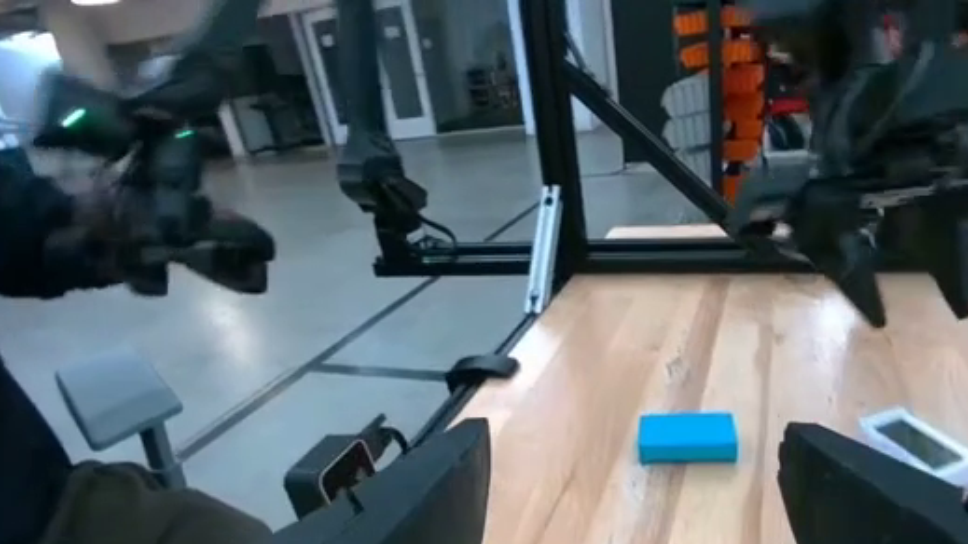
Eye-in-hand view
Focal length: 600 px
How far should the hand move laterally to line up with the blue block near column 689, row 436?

6.2 cm right

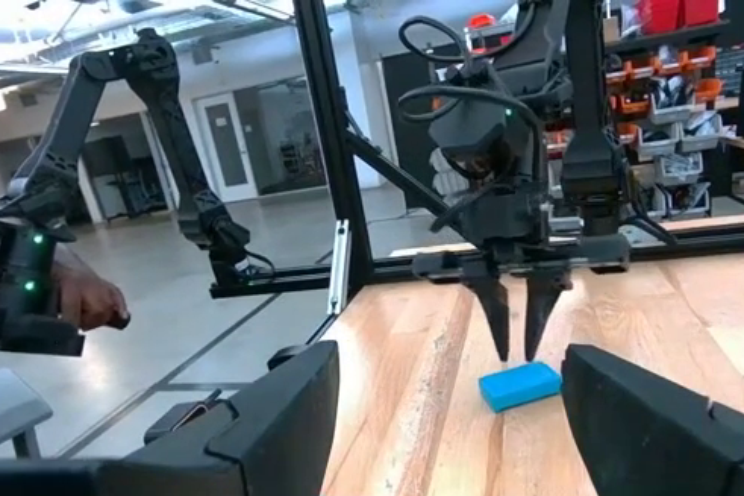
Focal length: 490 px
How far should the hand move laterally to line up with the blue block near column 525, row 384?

9.3 cm right

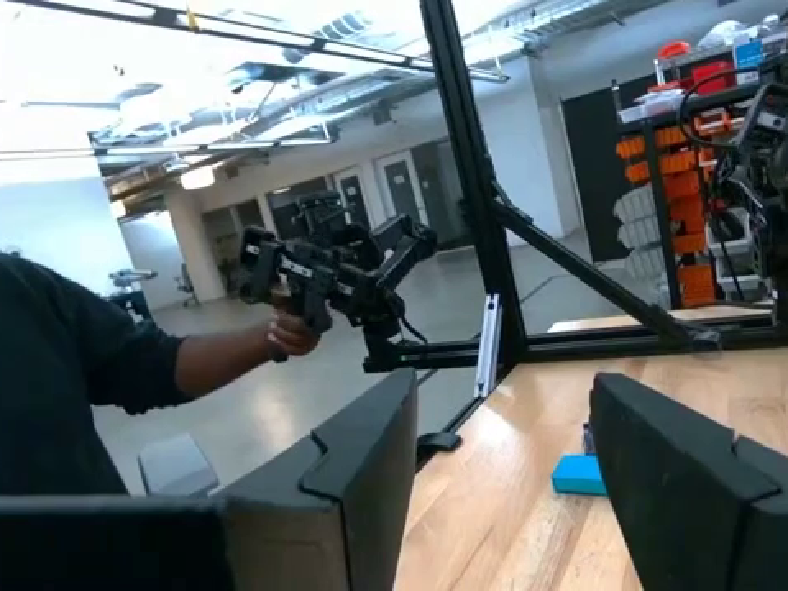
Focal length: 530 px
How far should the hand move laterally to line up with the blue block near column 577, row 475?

9.1 cm right

